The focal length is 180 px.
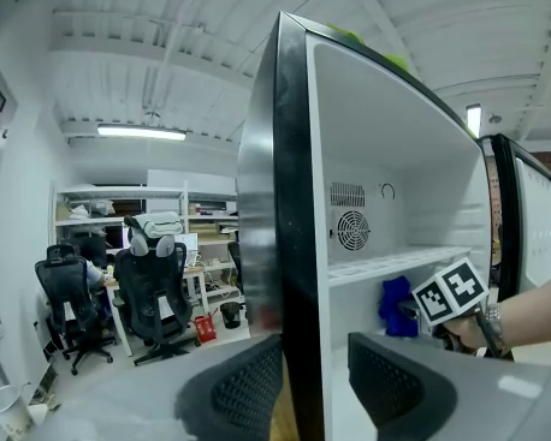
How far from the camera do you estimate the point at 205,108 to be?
2508mm

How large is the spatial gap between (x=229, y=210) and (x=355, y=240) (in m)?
3.419

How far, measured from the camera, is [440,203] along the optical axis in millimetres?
290

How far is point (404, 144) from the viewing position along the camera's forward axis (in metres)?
0.243

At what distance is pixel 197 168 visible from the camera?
3.740 metres

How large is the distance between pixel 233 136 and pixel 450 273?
12.301ft

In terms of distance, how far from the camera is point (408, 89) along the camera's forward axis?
140 millimetres

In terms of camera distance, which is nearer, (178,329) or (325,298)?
(325,298)

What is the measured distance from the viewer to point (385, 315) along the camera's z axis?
0.317m

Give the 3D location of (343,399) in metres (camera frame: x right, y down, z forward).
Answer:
(0.086, 0.261, 0.176)

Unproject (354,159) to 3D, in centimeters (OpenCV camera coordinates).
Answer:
(14.6, -12.2, 32.1)

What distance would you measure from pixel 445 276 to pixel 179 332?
165.0 cm

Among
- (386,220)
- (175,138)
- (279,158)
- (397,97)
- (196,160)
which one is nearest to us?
(279,158)

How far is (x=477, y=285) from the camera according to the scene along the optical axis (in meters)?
0.140

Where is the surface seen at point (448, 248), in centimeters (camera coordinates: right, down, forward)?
(33.1, 4.6, 25.1)

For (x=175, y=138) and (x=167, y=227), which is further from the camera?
(x=175, y=138)

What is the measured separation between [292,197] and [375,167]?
0.351 metres

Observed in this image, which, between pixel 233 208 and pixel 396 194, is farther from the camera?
pixel 233 208

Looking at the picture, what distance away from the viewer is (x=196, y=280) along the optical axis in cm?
277.8

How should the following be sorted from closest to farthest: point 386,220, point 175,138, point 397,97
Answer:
point 397,97 < point 386,220 < point 175,138

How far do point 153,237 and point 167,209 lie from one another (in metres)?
2.610

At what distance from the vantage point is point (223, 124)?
2947mm

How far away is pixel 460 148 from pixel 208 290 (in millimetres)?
3520
